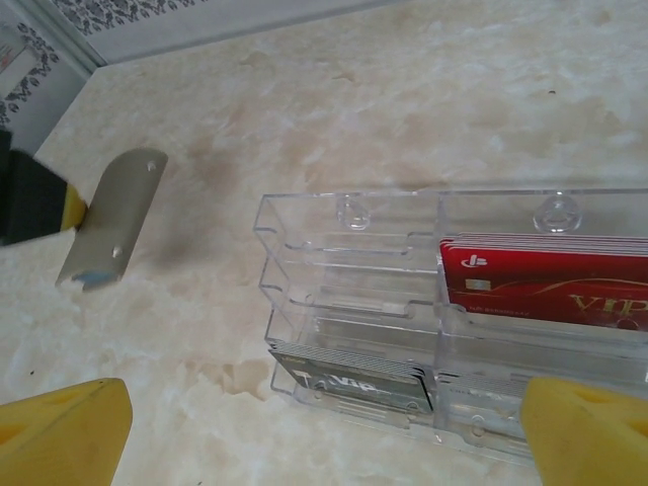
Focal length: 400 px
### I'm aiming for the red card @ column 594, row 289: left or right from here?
right

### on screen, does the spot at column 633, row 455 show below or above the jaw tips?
below

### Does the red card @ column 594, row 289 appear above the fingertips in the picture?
yes

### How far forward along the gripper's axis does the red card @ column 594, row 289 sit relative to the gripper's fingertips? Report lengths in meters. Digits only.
0.068

